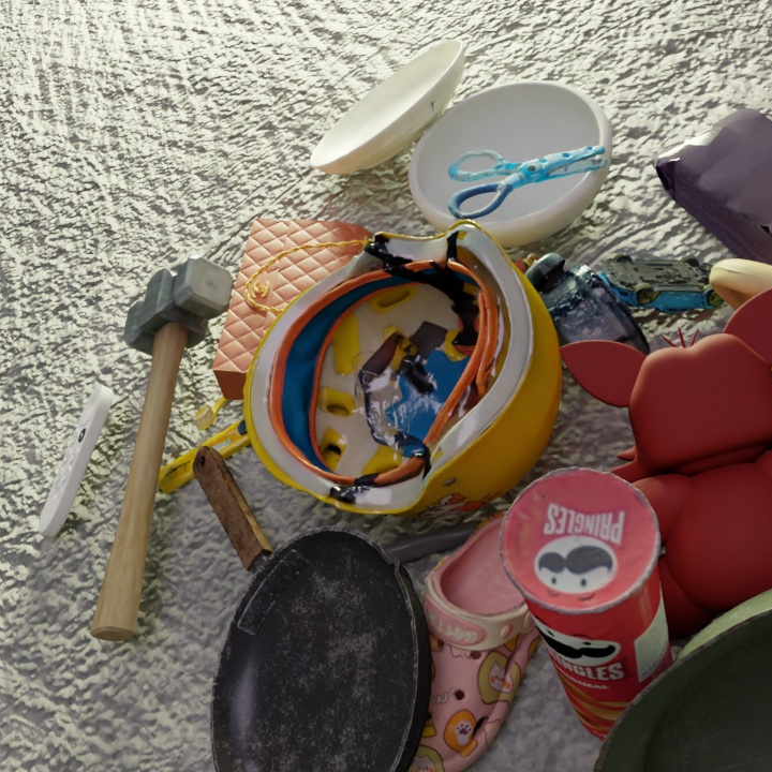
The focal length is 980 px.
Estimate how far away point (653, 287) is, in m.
0.738
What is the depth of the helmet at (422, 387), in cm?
72.3
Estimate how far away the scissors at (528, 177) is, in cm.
79.8
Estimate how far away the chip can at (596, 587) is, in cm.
53.8
